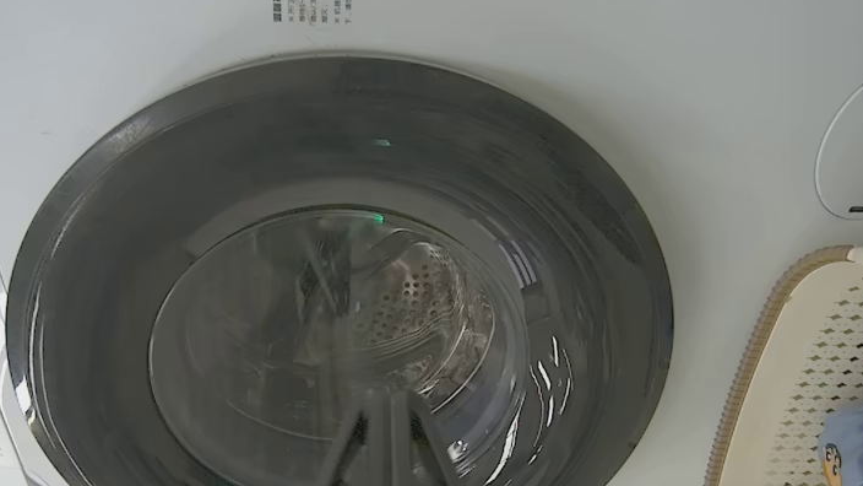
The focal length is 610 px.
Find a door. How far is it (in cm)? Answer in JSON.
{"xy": [568, 237], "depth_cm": 38.2}
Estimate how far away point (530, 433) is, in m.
0.489
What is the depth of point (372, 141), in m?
0.349
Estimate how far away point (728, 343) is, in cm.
47.4
